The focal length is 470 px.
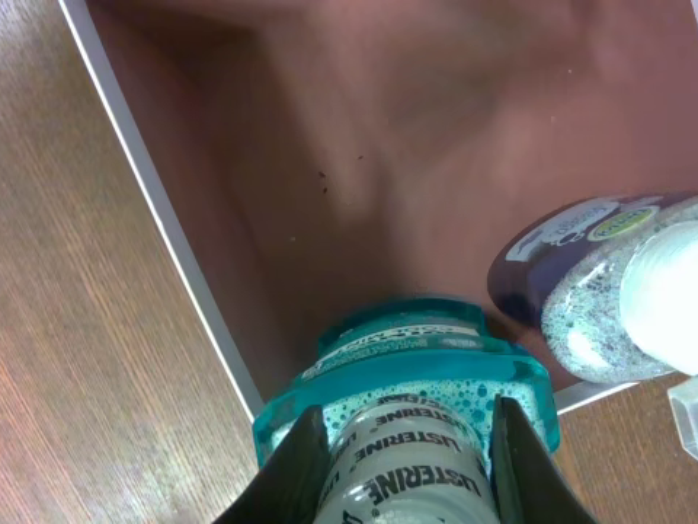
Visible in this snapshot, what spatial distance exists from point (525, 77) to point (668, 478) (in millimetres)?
232

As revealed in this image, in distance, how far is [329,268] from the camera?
247mm

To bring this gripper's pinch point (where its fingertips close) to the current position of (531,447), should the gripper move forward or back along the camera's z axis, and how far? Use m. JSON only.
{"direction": "back", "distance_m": 0.023}

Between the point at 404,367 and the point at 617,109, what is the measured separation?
7.28 inches

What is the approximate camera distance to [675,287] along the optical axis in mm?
117

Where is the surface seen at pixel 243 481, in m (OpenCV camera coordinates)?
(-0.058, 0.122, 0.266)

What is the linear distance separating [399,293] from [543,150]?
4.06 inches

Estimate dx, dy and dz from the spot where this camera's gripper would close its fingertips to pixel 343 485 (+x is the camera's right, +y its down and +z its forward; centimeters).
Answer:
(-0.8, 0.1, -1.9)

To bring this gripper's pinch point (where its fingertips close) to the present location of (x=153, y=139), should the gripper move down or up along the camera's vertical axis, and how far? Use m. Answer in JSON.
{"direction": "up", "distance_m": 0.077}

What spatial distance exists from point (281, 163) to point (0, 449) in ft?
0.727

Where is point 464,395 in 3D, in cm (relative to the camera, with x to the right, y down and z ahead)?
(2.8, 3.2, 11.1)

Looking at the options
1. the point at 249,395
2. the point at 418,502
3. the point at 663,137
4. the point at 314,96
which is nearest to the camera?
the point at 418,502

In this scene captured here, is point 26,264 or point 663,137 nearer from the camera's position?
point 663,137

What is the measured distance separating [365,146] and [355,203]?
2.9cm

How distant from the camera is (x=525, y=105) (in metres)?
0.229

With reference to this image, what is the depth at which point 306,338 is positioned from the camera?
0.252 m

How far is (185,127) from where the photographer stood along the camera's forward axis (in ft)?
0.701

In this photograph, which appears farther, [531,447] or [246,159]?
[246,159]

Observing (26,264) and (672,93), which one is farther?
(26,264)

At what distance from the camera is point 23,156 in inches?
9.90

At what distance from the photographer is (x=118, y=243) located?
25.4cm

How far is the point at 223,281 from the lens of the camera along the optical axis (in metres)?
0.180

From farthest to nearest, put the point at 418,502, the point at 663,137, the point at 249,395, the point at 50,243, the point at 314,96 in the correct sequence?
the point at 50,243
the point at 314,96
the point at 663,137
the point at 249,395
the point at 418,502

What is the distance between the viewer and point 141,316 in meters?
0.258

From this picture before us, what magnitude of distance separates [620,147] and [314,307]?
0.175 meters

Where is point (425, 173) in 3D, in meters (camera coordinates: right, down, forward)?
(0.039, -0.045, 0.237)

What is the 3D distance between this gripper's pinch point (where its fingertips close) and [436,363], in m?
0.025
